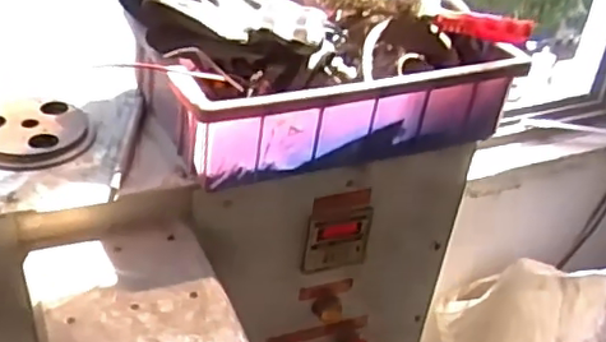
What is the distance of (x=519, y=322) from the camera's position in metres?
1.436

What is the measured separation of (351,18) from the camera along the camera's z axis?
2.719 ft

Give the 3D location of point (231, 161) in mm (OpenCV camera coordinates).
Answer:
(-65, -9, 658)

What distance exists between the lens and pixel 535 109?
146.7cm

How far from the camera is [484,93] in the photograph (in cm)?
76.1

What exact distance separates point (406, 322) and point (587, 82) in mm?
853

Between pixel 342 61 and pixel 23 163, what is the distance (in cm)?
32.6

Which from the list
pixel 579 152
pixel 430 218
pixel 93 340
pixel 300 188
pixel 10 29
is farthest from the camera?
pixel 579 152

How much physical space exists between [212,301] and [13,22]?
1.992ft

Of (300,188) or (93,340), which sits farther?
(300,188)

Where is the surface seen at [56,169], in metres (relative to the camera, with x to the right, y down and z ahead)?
(-0.231, -0.002, 0.671)

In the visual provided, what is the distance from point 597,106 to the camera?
4.841 feet

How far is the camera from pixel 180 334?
568 mm

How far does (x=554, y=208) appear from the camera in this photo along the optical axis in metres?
1.492

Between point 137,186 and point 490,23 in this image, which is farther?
point 490,23

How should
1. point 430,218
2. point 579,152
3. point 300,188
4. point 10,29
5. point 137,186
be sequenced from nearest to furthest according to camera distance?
point 137,186 < point 300,188 < point 430,218 < point 10,29 < point 579,152

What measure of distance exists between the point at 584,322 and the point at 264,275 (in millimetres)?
787

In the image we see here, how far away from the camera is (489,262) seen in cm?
151.9

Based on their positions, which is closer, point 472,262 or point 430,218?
point 430,218

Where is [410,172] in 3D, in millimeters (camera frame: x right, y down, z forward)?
(113, 2, 793)

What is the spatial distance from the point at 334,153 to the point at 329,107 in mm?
59

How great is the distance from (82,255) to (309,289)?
28.5 cm

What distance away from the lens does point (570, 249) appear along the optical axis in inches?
61.92
